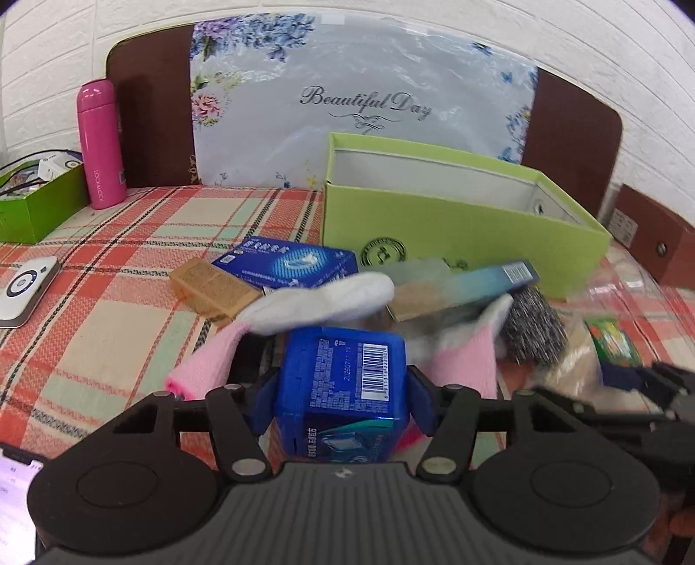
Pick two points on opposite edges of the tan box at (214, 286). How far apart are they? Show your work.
Physical size ≈ 3.8 cm
Edge pixels: (199, 315), (224, 270)
Size in pixels = √((224 - 199)² + (315 - 270)²) = 51 px
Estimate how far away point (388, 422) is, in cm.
10.8
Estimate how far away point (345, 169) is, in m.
0.35
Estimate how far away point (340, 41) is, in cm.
31.3
